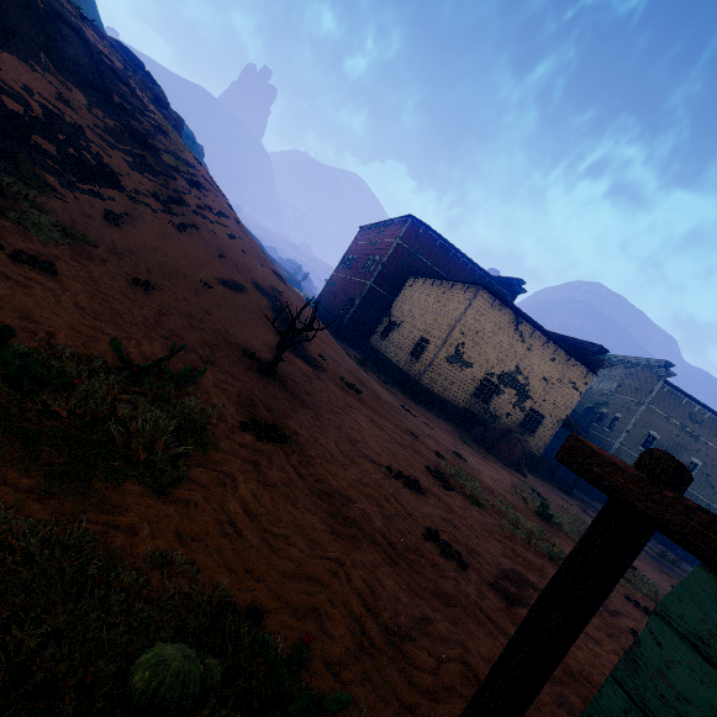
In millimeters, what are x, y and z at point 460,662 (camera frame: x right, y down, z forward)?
(933, 2756, 3656)

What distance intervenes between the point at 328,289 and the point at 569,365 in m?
26.4

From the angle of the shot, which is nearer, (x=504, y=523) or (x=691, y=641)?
(x=691, y=641)

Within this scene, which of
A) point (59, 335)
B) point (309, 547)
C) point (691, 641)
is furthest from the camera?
point (59, 335)

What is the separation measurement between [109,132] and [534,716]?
19815 millimetres

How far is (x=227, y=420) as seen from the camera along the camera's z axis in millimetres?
5367

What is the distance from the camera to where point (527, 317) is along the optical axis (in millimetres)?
23012

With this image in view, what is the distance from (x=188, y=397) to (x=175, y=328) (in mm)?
3353

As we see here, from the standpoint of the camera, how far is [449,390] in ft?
72.9

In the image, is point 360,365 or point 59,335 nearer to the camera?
point 59,335

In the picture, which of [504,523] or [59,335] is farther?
[504,523]

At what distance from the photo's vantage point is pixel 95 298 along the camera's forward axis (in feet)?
21.7

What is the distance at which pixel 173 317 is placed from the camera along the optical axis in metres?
8.28

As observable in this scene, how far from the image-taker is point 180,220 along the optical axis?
587 inches

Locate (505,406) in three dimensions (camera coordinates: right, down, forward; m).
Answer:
(8.68, 2.81, 23.42)

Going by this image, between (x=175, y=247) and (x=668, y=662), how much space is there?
14589 millimetres

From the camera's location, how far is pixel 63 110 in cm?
1266

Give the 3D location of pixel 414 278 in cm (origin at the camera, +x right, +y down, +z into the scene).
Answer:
(415, -601, 2930)

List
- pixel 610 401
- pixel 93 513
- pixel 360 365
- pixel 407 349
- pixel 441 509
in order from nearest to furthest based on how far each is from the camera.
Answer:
pixel 93 513 < pixel 441 509 < pixel 360 365 < pixel 407 349 < pixel 610 401

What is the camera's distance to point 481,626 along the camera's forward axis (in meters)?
4.41

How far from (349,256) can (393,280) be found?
12.5 meters

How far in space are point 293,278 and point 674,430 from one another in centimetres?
5849

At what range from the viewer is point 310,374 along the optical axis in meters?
11.2
